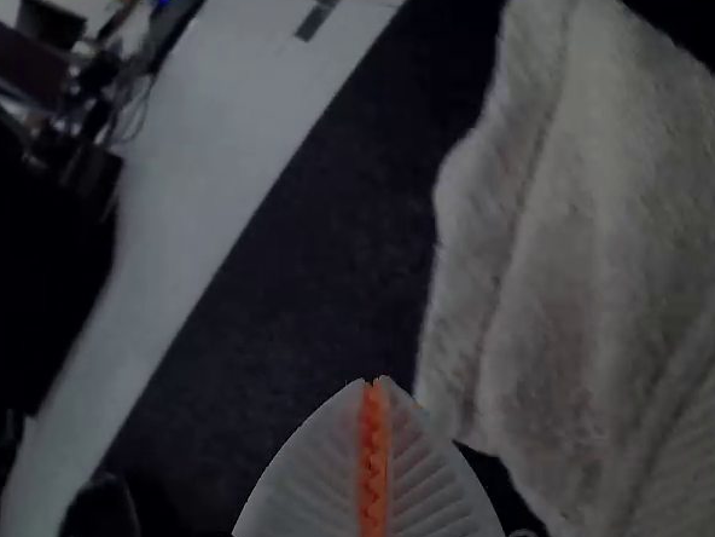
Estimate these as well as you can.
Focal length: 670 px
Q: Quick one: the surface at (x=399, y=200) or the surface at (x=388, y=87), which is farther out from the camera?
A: The surface at (x=388, y=87).
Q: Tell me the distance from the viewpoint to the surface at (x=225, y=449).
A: 0.312 m.
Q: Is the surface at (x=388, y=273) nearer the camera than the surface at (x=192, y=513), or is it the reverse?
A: The surface at (x=388, y=273).
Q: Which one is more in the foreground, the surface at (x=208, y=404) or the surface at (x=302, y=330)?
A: The surface at (x=302, y=330).
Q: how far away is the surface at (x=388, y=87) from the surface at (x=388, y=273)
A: 0.110 m.
